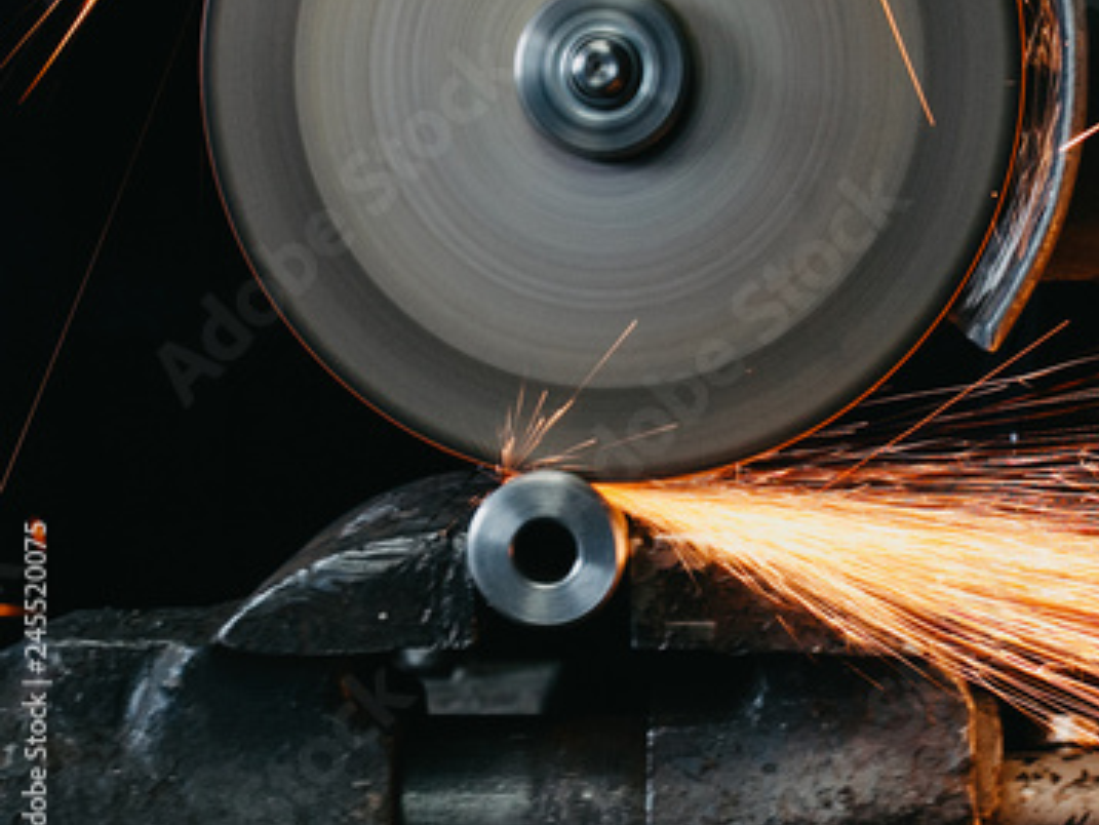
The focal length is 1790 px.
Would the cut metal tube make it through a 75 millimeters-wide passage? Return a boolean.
True

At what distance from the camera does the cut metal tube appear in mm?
477 millimeters.

